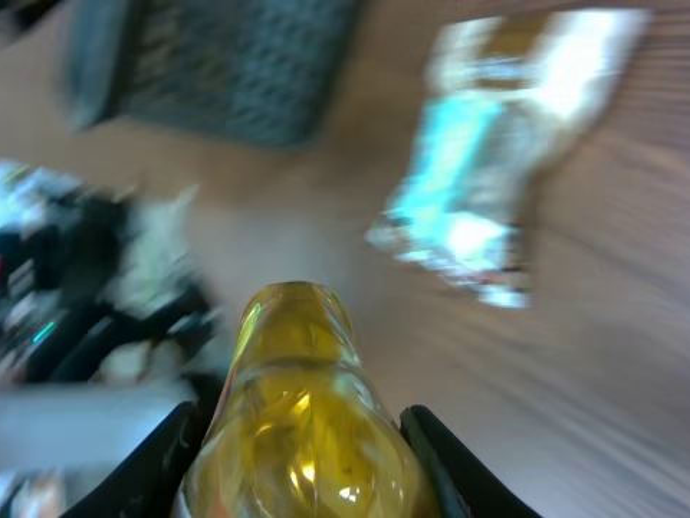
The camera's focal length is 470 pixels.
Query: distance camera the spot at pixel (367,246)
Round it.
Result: 0.52 m
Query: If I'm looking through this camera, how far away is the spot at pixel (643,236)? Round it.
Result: 0.33 m
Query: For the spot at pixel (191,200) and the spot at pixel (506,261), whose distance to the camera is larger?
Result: the spot at pixel (191,200)
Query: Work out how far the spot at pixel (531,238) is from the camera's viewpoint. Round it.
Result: 0.38 m
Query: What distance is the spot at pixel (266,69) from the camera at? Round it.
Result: 0.52 m
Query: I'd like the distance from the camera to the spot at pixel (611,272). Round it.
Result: 0.34 m
